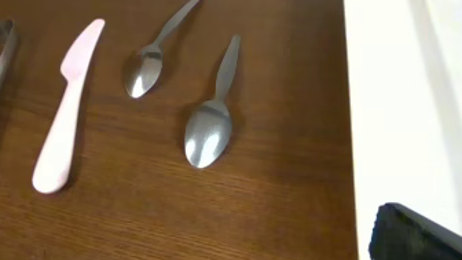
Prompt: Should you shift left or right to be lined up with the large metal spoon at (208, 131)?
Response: right

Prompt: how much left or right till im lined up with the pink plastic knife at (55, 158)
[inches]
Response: left 2.6

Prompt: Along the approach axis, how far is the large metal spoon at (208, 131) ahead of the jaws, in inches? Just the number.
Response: 6.3

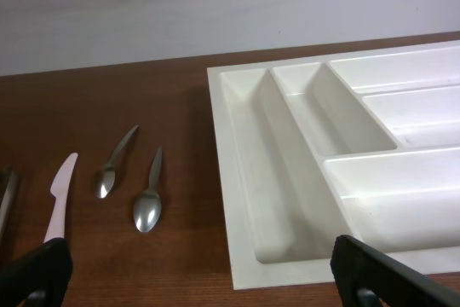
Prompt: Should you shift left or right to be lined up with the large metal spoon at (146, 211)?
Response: left

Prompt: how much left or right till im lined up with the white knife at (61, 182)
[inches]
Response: left 6.7

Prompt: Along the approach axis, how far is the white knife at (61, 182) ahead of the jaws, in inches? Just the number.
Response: 8.3

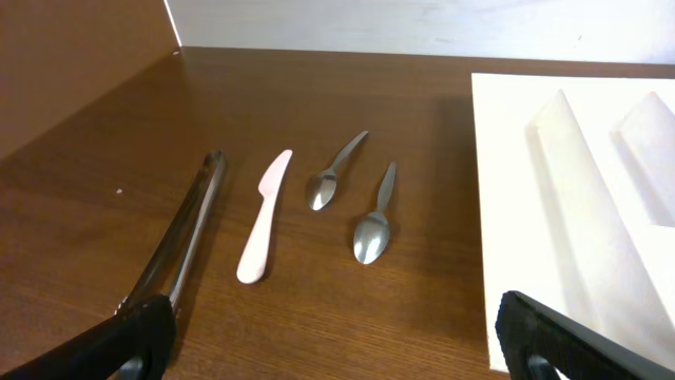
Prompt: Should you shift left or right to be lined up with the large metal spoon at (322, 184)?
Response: left

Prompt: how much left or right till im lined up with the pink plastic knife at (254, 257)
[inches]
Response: left 2.7

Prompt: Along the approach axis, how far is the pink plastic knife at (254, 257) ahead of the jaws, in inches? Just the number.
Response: 6.1

